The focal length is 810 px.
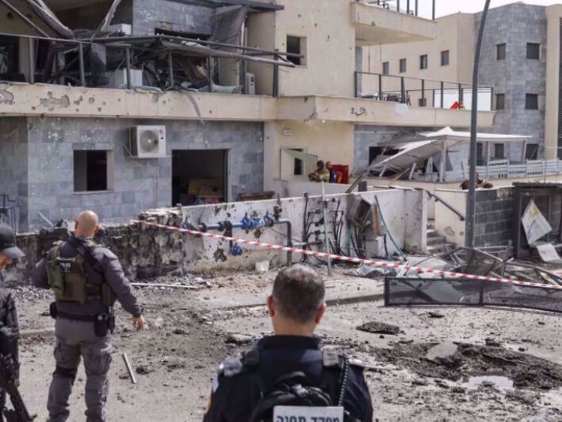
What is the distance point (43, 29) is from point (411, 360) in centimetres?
1342

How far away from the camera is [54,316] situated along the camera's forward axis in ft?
19.4

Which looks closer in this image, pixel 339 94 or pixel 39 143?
pixel 39 143

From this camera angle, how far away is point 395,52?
51.2 meters

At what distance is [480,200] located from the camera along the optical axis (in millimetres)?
17922

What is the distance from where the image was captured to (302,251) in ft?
44.1

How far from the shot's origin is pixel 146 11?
61.4 feet

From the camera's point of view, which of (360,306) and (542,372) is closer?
(542,372)

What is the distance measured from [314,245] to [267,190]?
5547mm

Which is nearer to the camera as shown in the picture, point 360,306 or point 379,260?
point 360,306

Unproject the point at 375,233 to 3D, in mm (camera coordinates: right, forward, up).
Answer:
(1894, 16260, -444)

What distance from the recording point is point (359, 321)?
10886 millimetres

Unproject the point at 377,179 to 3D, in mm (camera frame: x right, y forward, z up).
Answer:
(2703, 22672, 892)

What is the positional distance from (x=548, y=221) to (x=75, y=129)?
11364mm

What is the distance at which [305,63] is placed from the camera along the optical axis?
22.0 metres

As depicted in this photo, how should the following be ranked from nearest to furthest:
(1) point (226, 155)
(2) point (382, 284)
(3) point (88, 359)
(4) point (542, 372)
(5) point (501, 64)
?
(3) point (88, 359), (4) point (542, 372), (2) point (382, 284), (1) point (226, 155), (5) point (501, 64)

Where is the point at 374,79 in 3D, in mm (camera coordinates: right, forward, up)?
(5762, 50268, 8166)

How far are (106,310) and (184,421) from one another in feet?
4.22

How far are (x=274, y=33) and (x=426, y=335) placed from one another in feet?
42.1

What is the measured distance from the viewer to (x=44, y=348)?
8686 mm

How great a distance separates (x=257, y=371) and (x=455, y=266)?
11.2 m

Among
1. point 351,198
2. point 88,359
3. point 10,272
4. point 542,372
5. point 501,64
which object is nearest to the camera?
point 88,359

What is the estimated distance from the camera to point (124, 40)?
16107mm
